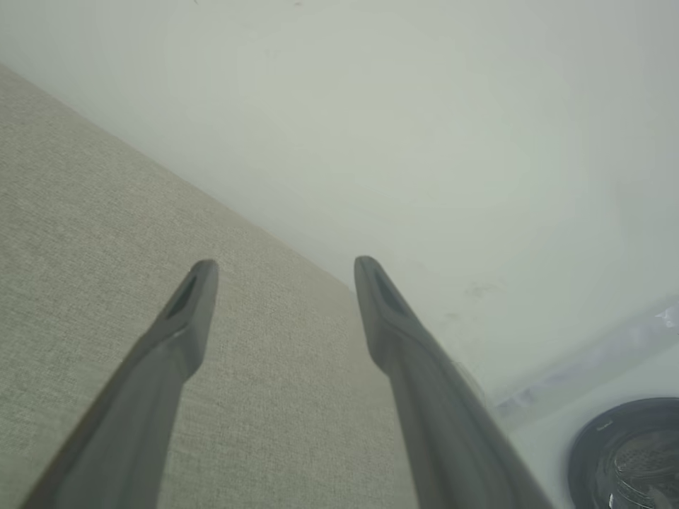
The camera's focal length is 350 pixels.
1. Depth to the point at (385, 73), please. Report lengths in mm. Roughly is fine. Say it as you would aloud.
five hundred sixty millimetres
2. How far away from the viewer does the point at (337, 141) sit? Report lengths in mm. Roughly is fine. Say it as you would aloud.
six hundred five millimetres
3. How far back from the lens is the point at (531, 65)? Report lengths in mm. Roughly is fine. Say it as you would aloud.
six hundred six millimetres
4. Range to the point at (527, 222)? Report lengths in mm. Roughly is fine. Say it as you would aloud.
eight hundred millimetres
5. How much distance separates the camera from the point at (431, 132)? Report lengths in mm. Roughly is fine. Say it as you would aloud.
six hundred thirty-five millimetres
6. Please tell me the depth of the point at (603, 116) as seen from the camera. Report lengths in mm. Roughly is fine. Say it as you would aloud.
six hundred ninety-two millimetres
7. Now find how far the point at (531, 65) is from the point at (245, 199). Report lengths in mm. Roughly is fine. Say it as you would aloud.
five hundred fifty-one millimetres
